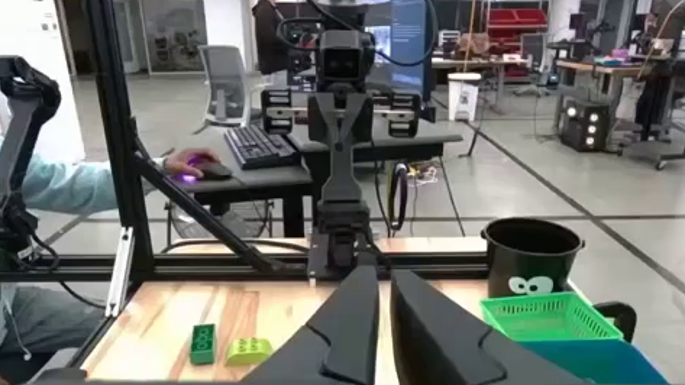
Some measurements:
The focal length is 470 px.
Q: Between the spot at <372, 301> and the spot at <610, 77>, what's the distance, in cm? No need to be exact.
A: around 561 centimetres
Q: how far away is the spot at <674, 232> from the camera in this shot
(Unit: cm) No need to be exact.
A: around 301 centimetres
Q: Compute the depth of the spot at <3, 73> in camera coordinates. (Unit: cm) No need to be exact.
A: around 79 centimetres
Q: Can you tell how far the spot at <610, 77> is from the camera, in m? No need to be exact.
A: around 4.84 metres
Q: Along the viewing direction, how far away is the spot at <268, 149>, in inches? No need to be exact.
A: around 52 inches
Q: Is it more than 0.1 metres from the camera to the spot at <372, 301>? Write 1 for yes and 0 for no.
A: 0
